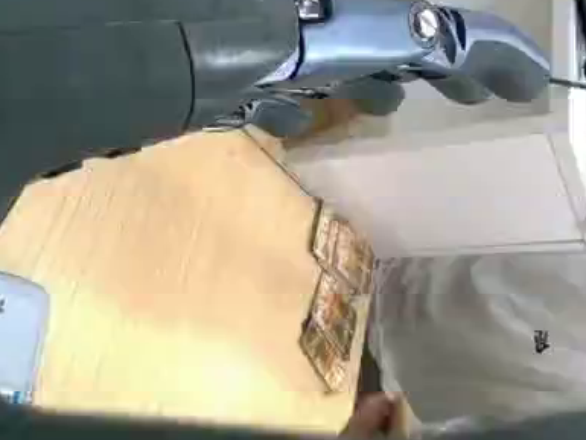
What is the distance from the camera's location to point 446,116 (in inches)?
19.97

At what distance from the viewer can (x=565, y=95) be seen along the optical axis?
46.7cm

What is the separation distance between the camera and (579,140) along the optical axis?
486mm

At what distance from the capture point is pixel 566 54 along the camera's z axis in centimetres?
48.2

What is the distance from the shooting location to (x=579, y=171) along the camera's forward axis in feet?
1.616
